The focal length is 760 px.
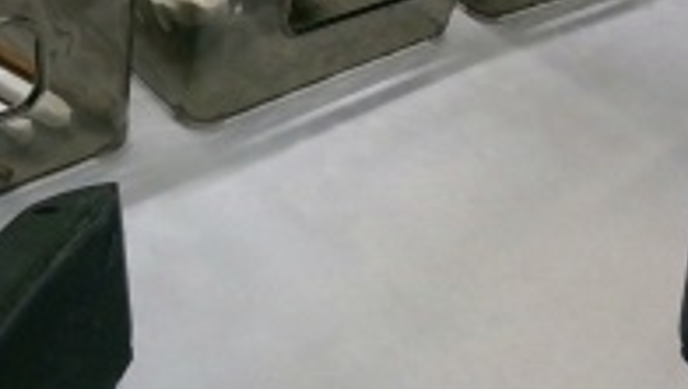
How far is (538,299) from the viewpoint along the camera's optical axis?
25.1 centimetres

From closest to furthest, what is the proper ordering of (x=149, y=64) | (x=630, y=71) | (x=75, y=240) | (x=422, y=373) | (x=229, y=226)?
(x=75, y=240) < (x=422, y=373) < (x=229, y=226) < (x=149, y=64) < (x=630, y=71)

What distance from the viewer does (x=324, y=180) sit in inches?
10.63

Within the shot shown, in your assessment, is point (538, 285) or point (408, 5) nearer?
point (538, 285)

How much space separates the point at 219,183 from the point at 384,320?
0.240ft

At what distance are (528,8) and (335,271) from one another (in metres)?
0.227

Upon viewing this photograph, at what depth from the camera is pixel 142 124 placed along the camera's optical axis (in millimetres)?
270

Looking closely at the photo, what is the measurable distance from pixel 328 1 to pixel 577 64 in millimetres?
125

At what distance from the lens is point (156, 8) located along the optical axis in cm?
25.6

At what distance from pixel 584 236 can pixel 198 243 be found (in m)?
0.139

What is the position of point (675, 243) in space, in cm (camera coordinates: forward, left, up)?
(28.8, -12.6, -1.8)

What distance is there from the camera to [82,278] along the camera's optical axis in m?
0.085

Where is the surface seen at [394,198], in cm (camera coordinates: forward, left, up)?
(27.1, -1.8, -0.1)

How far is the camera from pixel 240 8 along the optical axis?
9.69 inches

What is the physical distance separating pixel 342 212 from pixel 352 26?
0.270 ft

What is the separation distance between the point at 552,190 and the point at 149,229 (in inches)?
6.01

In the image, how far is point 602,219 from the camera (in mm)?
288

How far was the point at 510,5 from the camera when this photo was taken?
15.15 inches

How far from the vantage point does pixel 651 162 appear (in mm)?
323

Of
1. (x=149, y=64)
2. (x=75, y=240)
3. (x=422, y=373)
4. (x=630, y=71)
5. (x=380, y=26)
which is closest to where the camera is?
(x=75, y=240)

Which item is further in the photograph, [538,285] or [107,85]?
[538,285]

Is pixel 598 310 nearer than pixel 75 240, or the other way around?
pixel 75 240

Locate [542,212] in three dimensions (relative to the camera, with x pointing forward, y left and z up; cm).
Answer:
(28.4, -7.4, -0.6)
